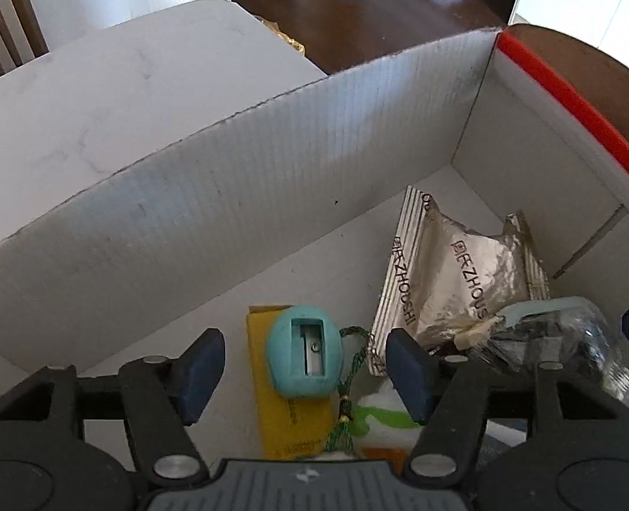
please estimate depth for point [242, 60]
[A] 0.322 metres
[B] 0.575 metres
A
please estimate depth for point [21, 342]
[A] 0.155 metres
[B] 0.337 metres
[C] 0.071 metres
A
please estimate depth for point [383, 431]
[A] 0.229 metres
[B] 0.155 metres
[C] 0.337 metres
B
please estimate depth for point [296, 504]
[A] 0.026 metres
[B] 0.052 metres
B
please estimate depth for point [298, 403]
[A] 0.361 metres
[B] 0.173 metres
B
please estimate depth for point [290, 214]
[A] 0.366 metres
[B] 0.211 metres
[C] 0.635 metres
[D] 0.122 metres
B
